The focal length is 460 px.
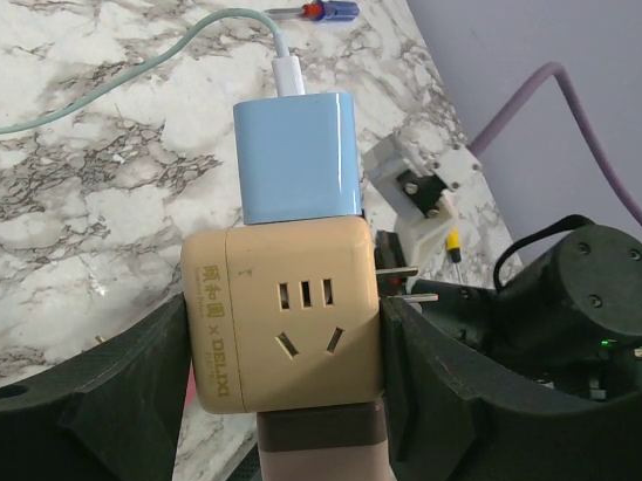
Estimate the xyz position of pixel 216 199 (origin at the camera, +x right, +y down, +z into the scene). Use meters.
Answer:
(-0.088, -0.034, 0.383)

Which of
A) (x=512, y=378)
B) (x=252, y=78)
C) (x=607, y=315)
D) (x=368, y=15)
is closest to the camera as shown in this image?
(x=512, y=378)

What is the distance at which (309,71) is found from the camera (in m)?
0.534

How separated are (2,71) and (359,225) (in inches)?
11.25

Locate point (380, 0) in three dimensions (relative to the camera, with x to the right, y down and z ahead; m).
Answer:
(0.094, -0.381, 0.732)

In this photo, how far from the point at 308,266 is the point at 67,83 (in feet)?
0.927

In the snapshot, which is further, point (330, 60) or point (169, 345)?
point (330, 60)

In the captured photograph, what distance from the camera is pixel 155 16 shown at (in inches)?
15.51

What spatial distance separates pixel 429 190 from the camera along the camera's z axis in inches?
9.20

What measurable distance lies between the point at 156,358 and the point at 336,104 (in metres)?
0.096

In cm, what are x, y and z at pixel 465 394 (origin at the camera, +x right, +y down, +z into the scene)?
(2.4, 2.6, 7.6)

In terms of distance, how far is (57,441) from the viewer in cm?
6.3

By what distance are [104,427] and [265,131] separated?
10.2 cm

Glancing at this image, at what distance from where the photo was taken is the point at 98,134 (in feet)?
1.066

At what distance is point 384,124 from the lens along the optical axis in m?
0.625

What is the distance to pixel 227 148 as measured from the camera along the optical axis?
40.9 cm

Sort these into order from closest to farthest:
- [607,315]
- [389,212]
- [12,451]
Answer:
[12,451] → [607,315] → [389,212]

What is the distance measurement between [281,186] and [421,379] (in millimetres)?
75

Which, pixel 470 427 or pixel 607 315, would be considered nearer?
pixel 470 427

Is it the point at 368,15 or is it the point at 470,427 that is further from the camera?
the point at 368,15

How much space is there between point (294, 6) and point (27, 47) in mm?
334

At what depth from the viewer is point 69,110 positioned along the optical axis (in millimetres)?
308

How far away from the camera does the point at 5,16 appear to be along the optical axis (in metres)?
0.302
